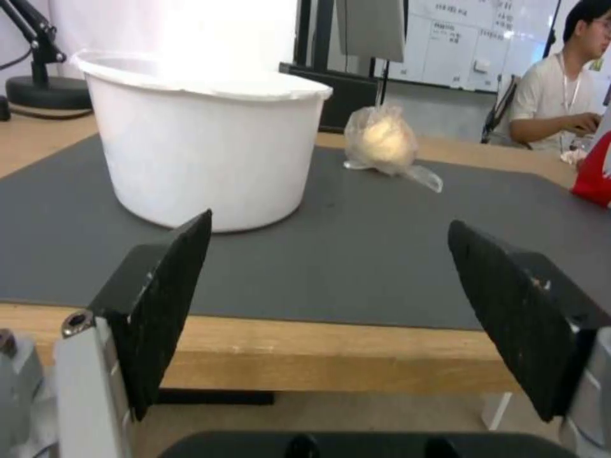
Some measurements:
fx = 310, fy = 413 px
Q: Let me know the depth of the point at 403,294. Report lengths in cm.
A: About 22.7 cm.
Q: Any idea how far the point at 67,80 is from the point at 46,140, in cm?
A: About 27.5 cm.
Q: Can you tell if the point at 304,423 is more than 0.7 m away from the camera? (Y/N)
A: Y.
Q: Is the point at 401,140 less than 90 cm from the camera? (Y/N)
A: Y.
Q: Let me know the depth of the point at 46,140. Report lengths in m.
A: About 0.381 m.
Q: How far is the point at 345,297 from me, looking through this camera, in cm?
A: About 21.6 cm.
